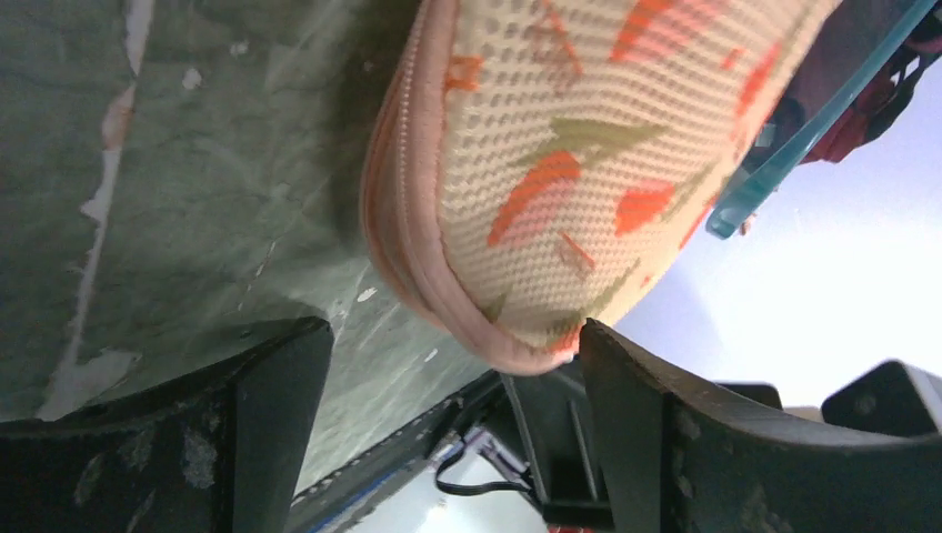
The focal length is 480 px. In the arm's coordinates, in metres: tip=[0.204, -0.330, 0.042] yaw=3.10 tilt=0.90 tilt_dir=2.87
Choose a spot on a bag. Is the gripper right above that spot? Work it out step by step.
Bag: at (577, 110)
Where the gripper would land: (380, 269)
Offset right in the image ≈ 0.034 m
Offset up in the image ≈ 0.067 m
Image right, in the arm's axes = (cos(yaw), sin(yaw)) = (cos(3.10), sin(3.10)) = (-0.999, 0.042)
Image up, in the arm's axes = (-sin(yaw), cos(yaw)) = (-0.042, -0.999)
Move = offset right × image right + offset up × image up = 0.034 × (-0.999, 0.042) + 0.067 × (-0.042, -0.999) = (-0.037, -0.066) m
New position = tip + move = (0.204, -0.330) + (-0.037, -0.066) = (0.167, -0.396) m
Length of the move = √((-0.037)² + (-0.066)²) = 0.076 m
Lined up (within 0.02 m)? 0.076 ≥ 0.02, so no
